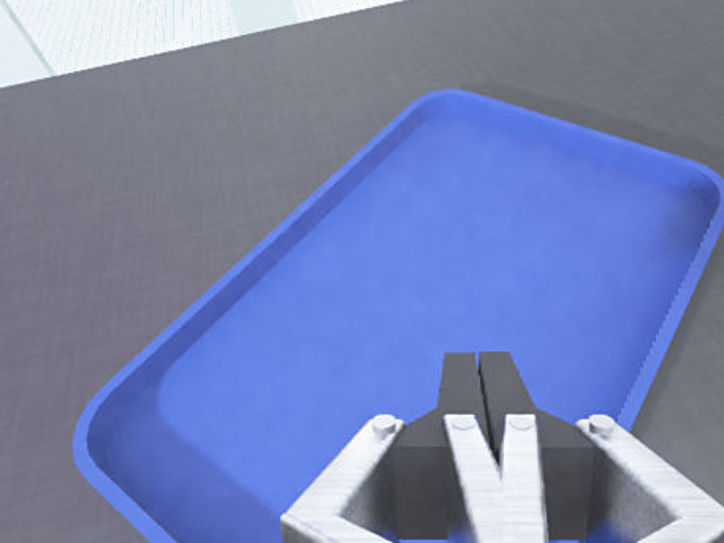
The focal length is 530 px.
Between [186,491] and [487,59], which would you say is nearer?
[186,491]

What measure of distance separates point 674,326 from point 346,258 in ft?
0.503

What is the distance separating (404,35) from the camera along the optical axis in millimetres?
408

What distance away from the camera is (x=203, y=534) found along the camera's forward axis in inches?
7.85

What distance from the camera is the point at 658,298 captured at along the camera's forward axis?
22.5 cm

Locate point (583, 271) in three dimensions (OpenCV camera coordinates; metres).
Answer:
(0.106, 0.000, 0.241)

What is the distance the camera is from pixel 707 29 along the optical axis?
35.5cm

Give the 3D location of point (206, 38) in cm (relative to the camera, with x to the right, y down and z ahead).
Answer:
(-51.5, -78.4, 185.1)

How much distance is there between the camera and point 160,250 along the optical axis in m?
0.300

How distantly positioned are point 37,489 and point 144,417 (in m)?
0.046

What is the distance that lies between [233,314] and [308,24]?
0.286 m

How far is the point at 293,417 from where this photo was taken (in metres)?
0.222

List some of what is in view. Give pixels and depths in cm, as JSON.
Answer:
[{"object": "tray", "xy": [384, 309], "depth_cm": 24.7}]

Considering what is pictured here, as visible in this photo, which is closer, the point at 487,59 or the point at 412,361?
the point at 412,361

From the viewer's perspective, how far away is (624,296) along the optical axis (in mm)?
229

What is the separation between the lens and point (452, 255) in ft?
0.855
